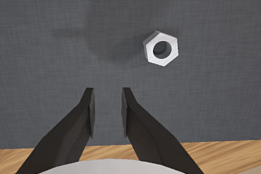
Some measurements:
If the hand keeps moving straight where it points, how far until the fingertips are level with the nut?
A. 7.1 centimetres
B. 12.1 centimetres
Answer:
A. 7.1 centimetres
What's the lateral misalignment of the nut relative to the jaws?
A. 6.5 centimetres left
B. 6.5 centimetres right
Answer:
B. 6.5 centimetres right
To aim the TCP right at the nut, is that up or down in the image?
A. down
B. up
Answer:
B. up
